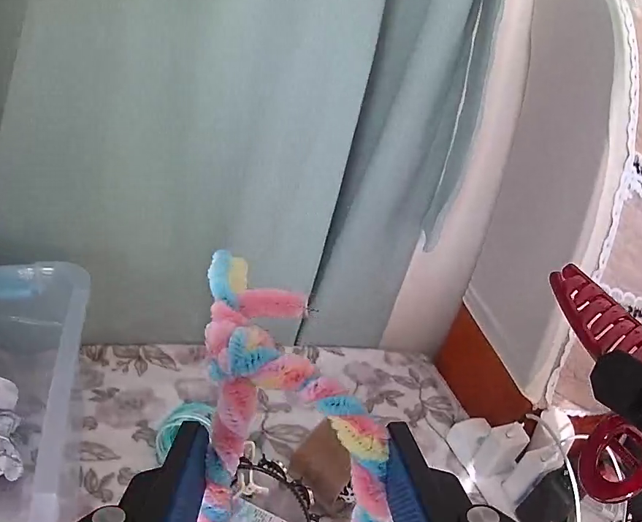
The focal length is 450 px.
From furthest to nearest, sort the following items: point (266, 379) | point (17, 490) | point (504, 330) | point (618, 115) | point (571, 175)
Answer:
point (504, 330), point (571, 175), point (618, 115), point (17, 490), point (266, 379)

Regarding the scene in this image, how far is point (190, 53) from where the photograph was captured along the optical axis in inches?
13.78

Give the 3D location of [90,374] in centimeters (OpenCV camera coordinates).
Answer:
(-26.8, 12.8, 45.8)

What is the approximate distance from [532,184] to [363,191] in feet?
0.64

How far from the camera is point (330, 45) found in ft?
1.21

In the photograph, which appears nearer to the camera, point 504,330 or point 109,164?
point 109,164

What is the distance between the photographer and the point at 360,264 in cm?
52.3

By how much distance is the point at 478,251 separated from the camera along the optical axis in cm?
59.1

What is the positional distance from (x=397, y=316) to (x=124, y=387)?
378 mm

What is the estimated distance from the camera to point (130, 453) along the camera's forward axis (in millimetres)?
377

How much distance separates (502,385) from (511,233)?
0.584 ft

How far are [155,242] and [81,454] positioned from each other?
229mm

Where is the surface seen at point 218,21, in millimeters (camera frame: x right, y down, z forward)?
(-85, -214, 347)

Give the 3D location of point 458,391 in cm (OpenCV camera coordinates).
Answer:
(18.8, 17.1, 56.4)

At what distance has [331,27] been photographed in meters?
0.36

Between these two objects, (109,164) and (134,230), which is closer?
(109,164)

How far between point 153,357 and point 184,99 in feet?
1.00

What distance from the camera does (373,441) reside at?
10.5 cm

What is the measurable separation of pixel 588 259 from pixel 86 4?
0.51 m

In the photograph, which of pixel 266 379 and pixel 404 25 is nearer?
pixel 266 379

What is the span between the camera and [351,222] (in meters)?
0.49

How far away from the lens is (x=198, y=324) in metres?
0.52

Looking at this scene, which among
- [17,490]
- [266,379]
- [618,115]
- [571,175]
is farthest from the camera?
[571,175]
